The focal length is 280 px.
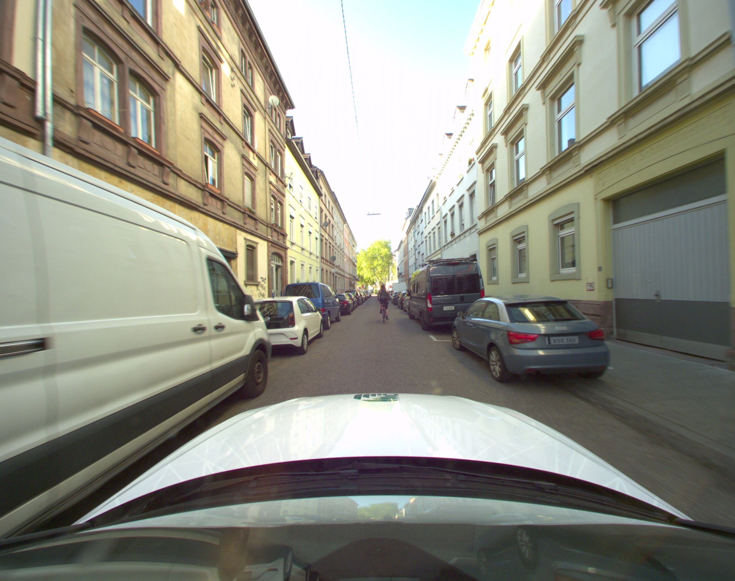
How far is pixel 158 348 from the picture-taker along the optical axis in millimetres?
2297

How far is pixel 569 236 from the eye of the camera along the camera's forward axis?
8.95 metres

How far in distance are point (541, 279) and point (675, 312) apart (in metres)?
4.24

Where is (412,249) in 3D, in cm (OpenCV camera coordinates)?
(644, -624, 4434)

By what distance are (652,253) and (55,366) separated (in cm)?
898

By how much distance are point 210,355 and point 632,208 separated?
29.9ft

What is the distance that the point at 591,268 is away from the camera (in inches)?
289

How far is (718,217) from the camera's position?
186 inches

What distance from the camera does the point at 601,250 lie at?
6.97 metres

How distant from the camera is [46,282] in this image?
5.04 ft

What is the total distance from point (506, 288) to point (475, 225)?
203 inches

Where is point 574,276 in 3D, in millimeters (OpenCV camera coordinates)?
(5833, -353, 7940)

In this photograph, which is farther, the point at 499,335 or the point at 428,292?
the point at 428,292

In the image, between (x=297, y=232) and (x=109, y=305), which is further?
(x=297, y=232)

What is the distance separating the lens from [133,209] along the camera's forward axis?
223 cm

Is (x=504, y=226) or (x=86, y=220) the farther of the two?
(x=504, y=226)

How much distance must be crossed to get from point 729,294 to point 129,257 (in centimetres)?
797

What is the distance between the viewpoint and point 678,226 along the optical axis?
5369mm

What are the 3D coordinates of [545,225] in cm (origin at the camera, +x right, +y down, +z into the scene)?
(584, -212, 932)

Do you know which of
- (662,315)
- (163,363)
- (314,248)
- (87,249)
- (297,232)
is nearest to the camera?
(87,249)

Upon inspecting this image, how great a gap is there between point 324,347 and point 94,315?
5974 millimetres

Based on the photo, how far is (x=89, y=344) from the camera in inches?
67.7

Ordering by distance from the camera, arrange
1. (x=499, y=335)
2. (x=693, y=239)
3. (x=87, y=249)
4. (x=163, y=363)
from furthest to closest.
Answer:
1. (x=693, y=239)
2. (x=499, y=335)
3. (x=163, y=363)
4. (x=87, y=249)
